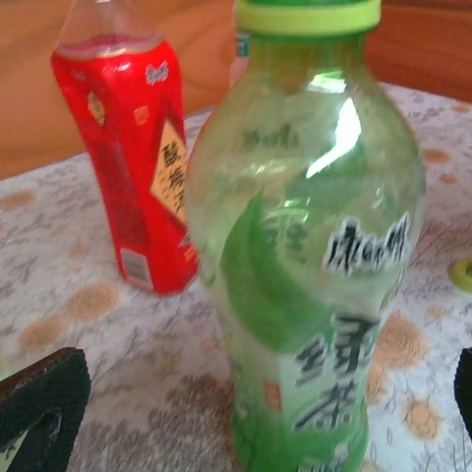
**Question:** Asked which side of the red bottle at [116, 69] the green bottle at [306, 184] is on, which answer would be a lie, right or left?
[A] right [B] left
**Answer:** B

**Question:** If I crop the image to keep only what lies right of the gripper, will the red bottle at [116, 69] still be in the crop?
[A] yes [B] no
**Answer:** B

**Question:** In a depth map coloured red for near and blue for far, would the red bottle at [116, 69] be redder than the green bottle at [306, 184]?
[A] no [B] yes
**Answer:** A

